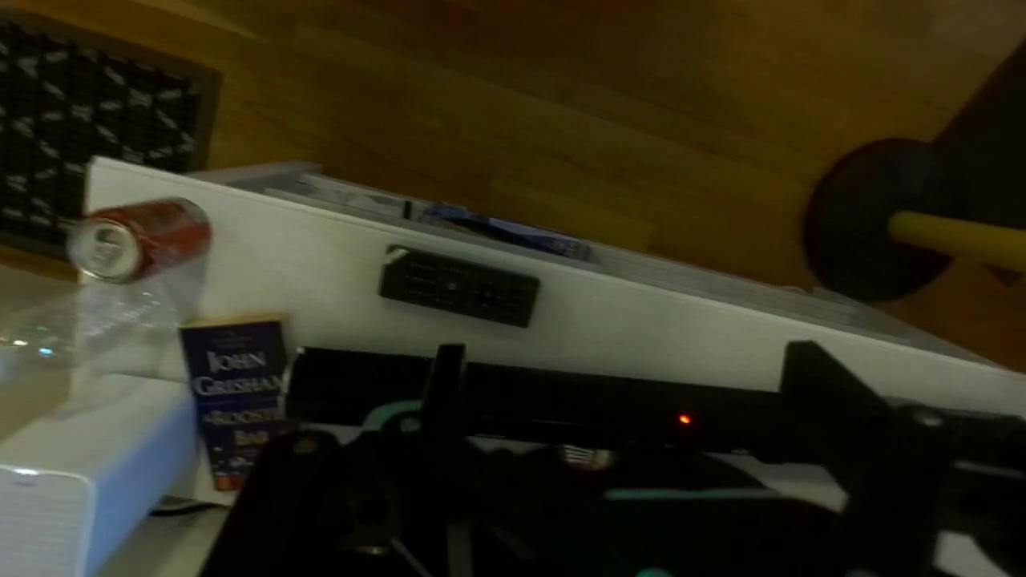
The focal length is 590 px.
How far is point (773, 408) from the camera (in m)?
0.612
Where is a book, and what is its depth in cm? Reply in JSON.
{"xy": [236, 393], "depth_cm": 62.2}
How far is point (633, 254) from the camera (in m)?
1.270
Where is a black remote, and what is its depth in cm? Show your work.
Location: (458, 286)
Opposite edges: (382, 269), (535, 303)
Span in pixels = sqrt((535 - 382)^2 + (303 - 269)^2) = 157 px
Real span ≈ 16.1 cm
Distance = focal length * real span / span in pixels = 590 * 16.1 / 157 = 60.5 cm
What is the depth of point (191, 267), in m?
0.605
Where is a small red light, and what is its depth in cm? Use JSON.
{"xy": [685, 418], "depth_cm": 59.0}
